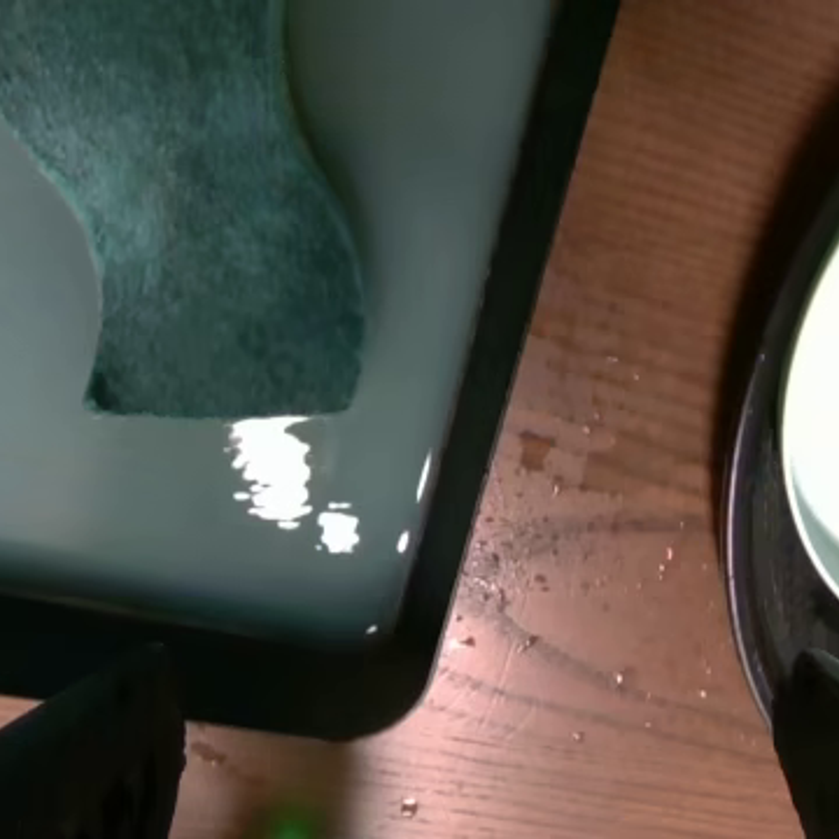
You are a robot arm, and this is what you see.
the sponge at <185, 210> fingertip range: 13.0 centimeters
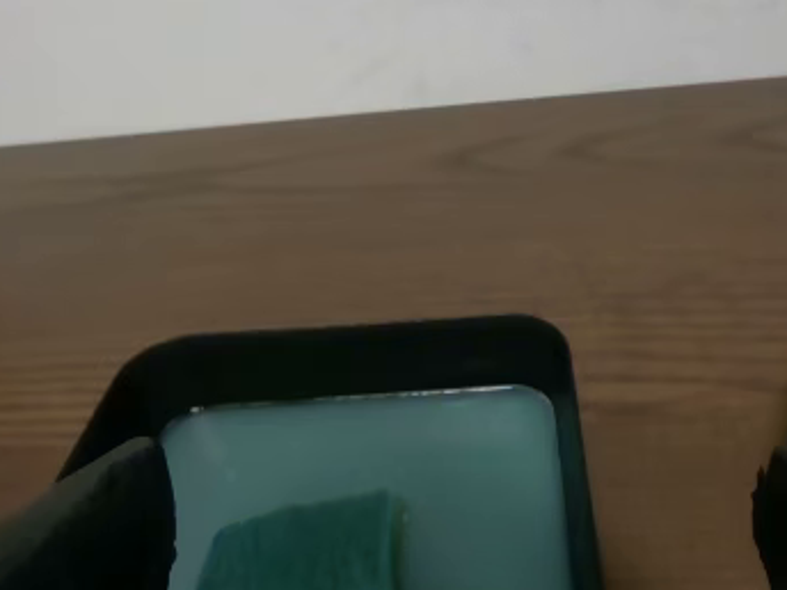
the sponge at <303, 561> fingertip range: 17.7 centimeters
